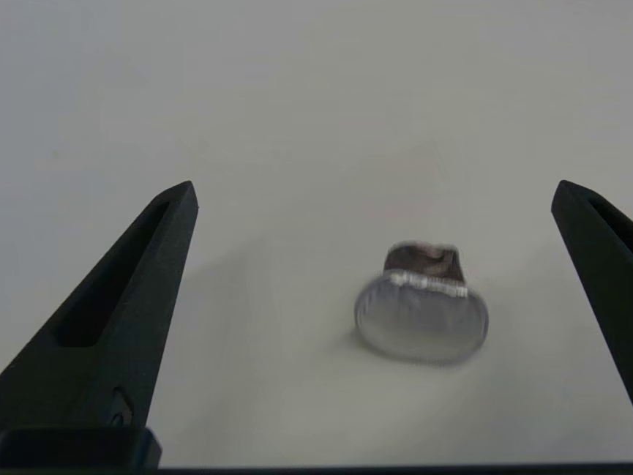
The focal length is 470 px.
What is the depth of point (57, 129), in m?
0.182
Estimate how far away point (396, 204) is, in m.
0.167
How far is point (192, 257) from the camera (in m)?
0.158
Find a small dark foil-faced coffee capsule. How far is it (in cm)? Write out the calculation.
Location: (421, 315)
Opposite edges: (359, 295), (486, 309)
Size in pixels = √((486 - 359)² + (309 - 295)²) = 128 px
Actual size ≈ 3.3 cm
Depth = focal length × actual size / size in pixels = 470 × 3.3 / 128 = 12.1 cm
